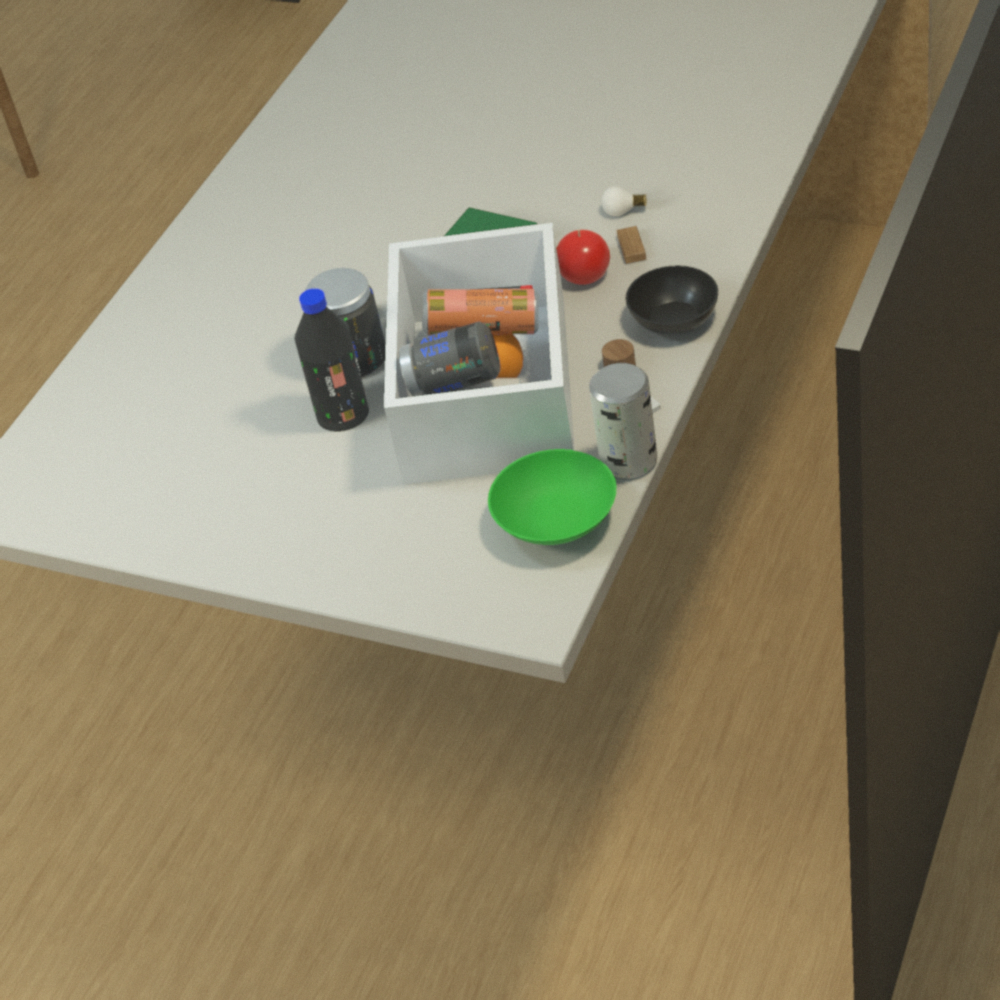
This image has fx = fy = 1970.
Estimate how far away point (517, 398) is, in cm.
218.2
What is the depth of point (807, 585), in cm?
291.4
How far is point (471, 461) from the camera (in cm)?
224.8
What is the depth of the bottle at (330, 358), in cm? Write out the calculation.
Physical size ≈ 6.3 cm
Edge pixels: (302, 366), (354, 353)
Size in pixels = √((354 - 302)² + (366 - 353)²) = 54 px
Depth = focal length × physical size / size in pixels = 1970 × 6.3 / 54 = 229.8 cm
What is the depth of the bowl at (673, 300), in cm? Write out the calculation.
Physical size ≈ 11.0 cm
Edge pixels: (625, 300), (716, 300)
Size in pixels = 716 - 625 = 91 px
Depth = focal length × physical size / size in pixels = 1970 × 11.0 / 91 = 238.1 cm
